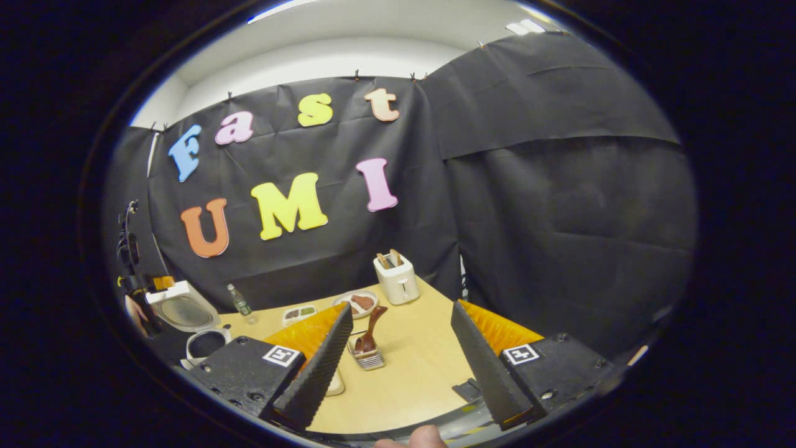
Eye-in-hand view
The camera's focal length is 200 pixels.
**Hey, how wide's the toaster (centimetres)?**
13.8 cm

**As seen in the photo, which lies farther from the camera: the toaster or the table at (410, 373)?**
The toaster

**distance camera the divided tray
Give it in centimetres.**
71.4 cm

